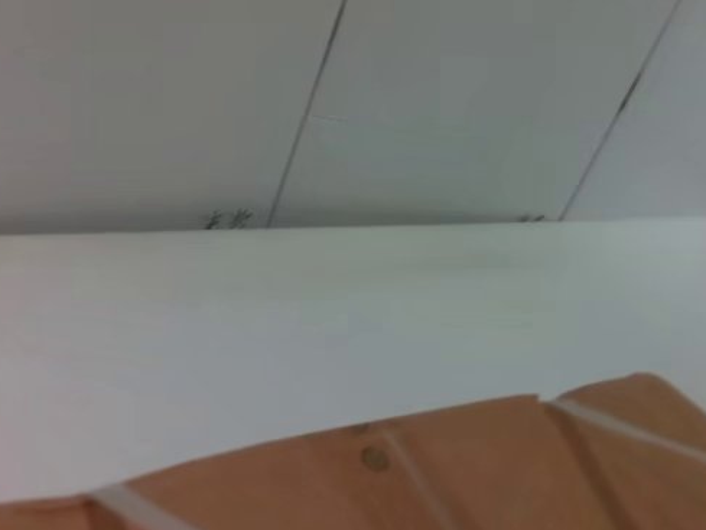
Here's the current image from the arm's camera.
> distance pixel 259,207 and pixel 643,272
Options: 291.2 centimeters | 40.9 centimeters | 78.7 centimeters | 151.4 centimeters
40.9 centimeters
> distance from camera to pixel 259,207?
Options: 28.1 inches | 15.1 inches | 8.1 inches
28.1 inches
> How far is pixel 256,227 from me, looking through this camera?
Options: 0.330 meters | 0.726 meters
0.726 meters
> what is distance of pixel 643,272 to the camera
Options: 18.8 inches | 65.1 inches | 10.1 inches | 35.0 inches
35.0 inches
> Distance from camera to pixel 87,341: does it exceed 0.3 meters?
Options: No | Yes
Yes
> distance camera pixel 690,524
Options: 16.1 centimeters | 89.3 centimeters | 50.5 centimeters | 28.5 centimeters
50.5 centimeters
